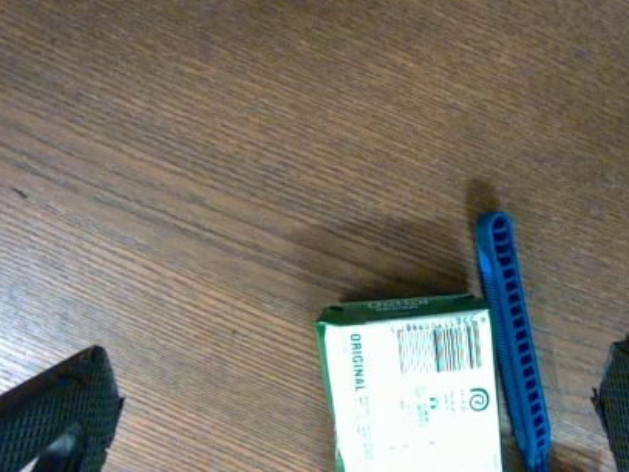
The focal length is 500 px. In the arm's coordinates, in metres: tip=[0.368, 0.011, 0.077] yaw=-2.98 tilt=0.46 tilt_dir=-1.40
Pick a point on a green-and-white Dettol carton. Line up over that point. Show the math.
Green-and-white Dettol carton: pixel (408, 364)
Spot straight below the gripper: (361, 287)
Offset right in the image ~ 0.015 m
Offset up in the image ~ -0.019 m
Image right, in the arm's axes = (cos(yaw), sin(yaw)) = (cos(-2.98), sin(-2.98)) = (-0.987, -0.161)
Image up, in the arm's axes = (-sin(yaw), cos(yaw)) = (0.161, -0.987)
Move = offset right * image right + offset up * image up = 0.015 * (-0.987, -0.161) + (-0.019) * (0.161, -0.987) = (-0.018, 0.016) m
New position = tip + move = (0.368, 0.011) + (-0.018, 0.016) = (0.350, 0.027) m
Distance to move = sqrt((-0.018)**2 + 0.016**2) = 0.024 m
Already lined up (within 0.02 m)? 0.024 >= 0.02, so no
